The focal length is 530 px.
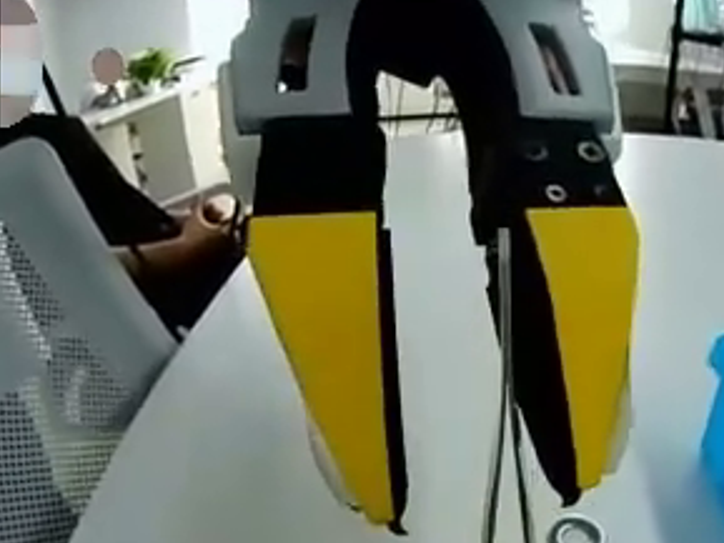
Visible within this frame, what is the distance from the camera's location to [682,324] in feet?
0.81

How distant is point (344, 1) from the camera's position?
109 mm

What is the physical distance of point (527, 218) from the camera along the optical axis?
0.276 ft

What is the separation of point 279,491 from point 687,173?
1.667 ft

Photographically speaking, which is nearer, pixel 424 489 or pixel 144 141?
pixel 424 489

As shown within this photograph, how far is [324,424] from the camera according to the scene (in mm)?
73

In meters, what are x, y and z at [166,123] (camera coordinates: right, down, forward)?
(-1.288, -0.943, 3.150)

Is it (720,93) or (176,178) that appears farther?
(176,178)

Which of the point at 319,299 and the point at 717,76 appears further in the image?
the point at 717,76

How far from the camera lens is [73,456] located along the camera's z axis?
0.23m

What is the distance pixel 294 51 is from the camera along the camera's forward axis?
0.345 ft

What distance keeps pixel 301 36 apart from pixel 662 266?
295 mm

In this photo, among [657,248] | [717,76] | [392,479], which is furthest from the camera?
[717,76]

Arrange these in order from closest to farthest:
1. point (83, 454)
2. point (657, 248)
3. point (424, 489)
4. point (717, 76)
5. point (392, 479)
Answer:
point (392, 479), point (424, 489), point (83, 454), point (657, 248), point (717, 76)

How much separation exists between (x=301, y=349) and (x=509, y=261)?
3.7cm

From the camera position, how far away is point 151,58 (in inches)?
133.29

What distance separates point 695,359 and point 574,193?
0.19 m

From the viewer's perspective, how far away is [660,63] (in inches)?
72.44

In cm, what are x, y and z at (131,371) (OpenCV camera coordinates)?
(-13.7, 5.2, 28.4)

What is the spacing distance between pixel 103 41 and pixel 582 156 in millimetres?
4624

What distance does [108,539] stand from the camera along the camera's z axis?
183 millimetres

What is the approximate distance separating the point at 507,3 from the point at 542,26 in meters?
0.01

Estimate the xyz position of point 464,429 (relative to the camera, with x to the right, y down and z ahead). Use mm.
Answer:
(41, 65, 210)
